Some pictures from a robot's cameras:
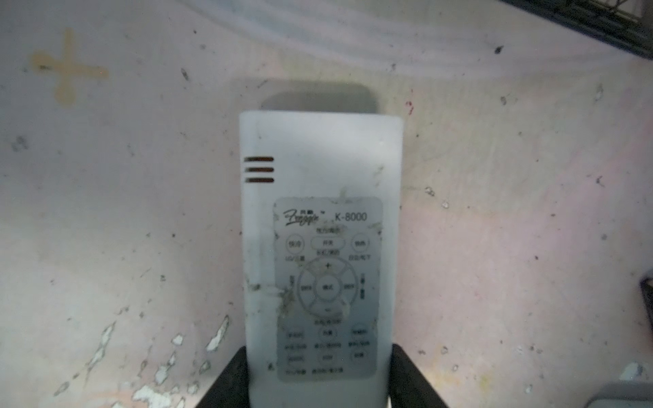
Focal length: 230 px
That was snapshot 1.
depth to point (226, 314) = 0.095 m.
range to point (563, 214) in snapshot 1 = 0.108 m.
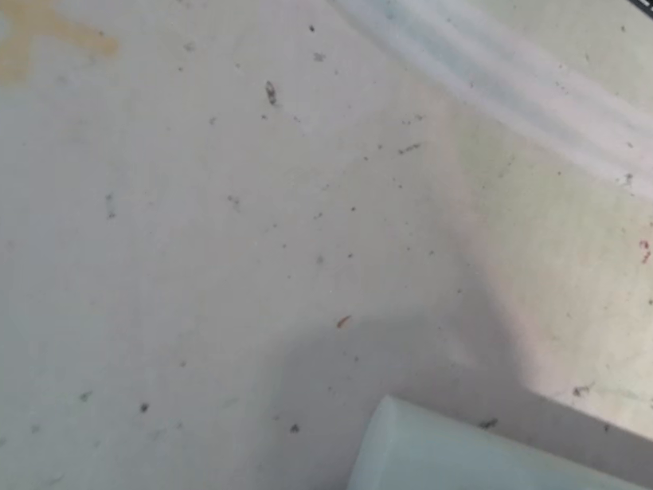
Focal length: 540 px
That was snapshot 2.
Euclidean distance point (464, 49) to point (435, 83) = 0.010 m.
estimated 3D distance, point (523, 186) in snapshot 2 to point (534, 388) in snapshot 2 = 0.039 m.
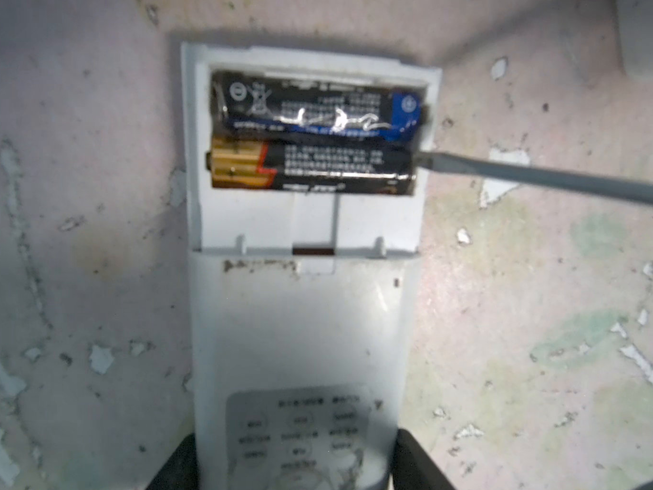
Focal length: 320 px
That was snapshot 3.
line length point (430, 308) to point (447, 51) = 0.064 m.
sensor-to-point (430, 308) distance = 0.100 m.
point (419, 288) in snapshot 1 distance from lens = 0.103 m.
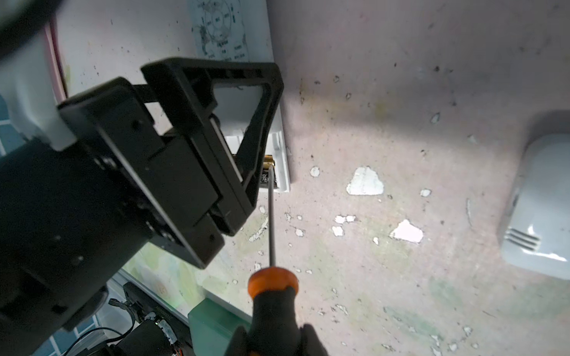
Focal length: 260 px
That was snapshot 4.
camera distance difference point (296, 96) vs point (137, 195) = 0.072 m.
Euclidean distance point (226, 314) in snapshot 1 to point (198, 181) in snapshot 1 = 0.051 m.
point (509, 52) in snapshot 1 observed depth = 0.097 m.
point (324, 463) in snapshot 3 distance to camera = 0.075 m.
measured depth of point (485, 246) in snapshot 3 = 0.100 m.
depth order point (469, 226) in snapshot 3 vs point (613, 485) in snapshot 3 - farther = Point (613, 485) in snapshot 3.
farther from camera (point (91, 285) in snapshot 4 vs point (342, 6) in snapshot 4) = Point (342, 6) in snapshot 4.
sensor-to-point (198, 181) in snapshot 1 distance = 0.088 m.
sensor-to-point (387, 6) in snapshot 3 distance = 0.080 m.
